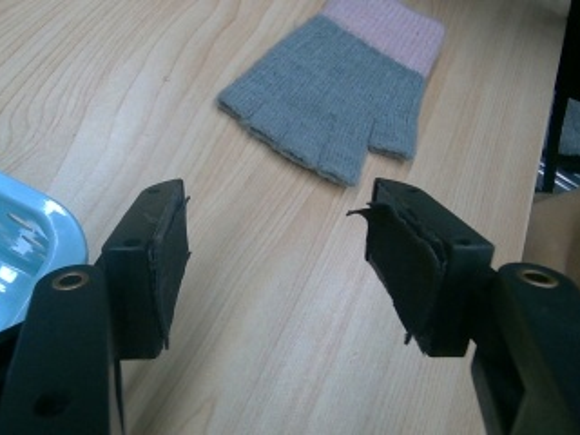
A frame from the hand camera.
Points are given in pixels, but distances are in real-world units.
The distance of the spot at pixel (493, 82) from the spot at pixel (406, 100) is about 84 millimeters.
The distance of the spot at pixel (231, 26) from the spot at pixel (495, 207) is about 203 millimeters.
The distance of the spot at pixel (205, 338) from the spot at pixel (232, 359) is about 15 millimeters.
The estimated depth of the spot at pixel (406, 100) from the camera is 269 millimeters.
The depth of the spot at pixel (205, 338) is 174 millimeters.
